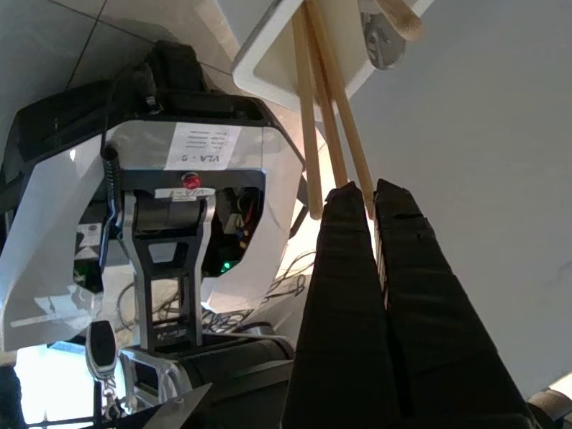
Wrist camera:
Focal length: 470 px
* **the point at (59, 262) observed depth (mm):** 803
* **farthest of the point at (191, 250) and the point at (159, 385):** point at (191, 250)
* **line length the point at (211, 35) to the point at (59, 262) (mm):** 492
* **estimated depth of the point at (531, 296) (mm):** 223
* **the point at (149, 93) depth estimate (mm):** 662
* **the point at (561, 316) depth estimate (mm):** 212
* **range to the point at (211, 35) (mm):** 908
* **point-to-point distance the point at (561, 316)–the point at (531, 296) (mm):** 17
